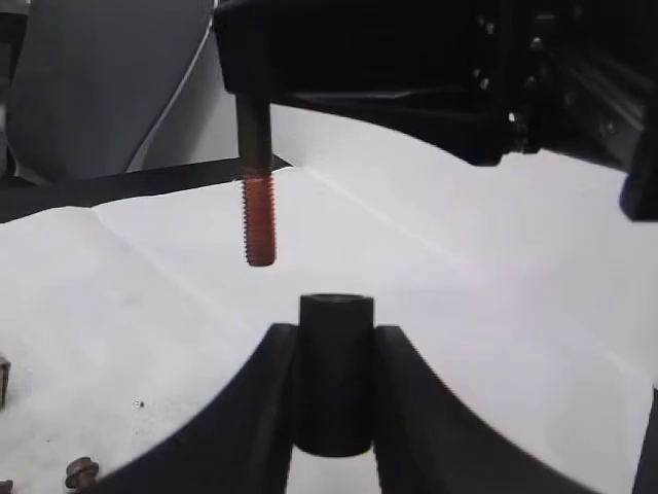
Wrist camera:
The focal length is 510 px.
- farther from lens, the copper-coloured bolt seen at (257, 221) or the black sleeve seen at (335, 402): The copper-coloured bolt.
- farther from lens, point (586, 177) or point (76, 35): Point (76, 35).
- farther from lens, point (545, 178) or point (463, 147): Point (545, 178).
- farther from lens, point (204, 157) or point (419, 303): Point (204, 157).
- lens-to-point (567, 69) distance: 107mm.
